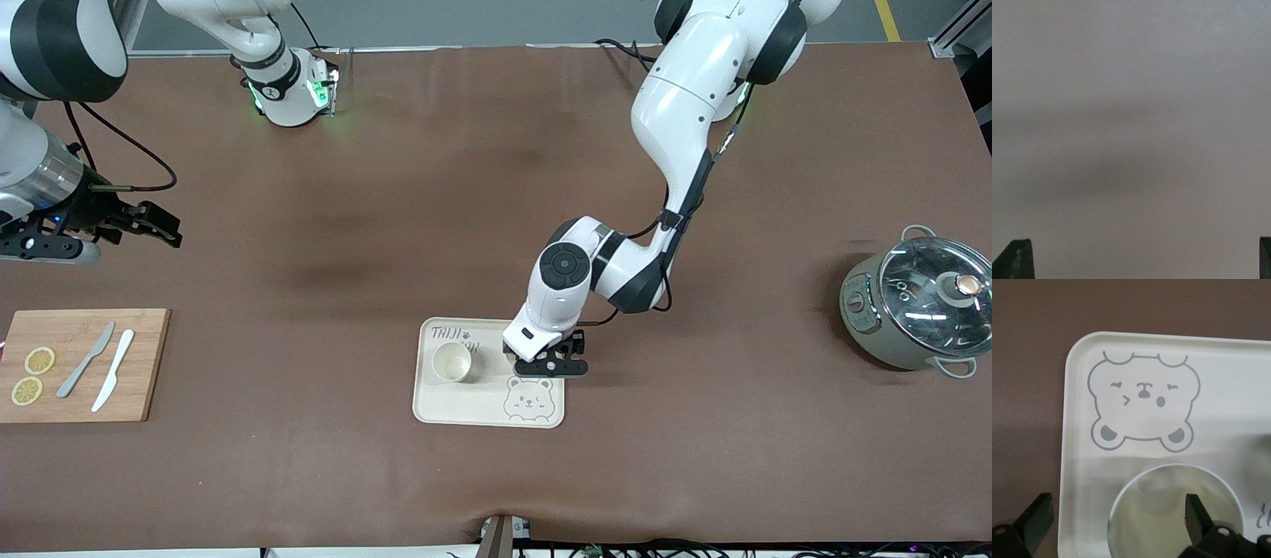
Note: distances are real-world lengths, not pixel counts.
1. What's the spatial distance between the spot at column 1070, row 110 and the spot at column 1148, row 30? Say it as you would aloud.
Fifteen centimetres
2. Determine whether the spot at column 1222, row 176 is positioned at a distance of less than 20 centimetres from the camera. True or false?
False
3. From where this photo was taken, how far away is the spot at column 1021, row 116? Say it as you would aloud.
Fifty-three centimetres
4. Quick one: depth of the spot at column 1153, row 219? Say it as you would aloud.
Fifty-five centimetres
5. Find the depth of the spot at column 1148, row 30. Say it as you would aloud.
Forty-nine centimetres
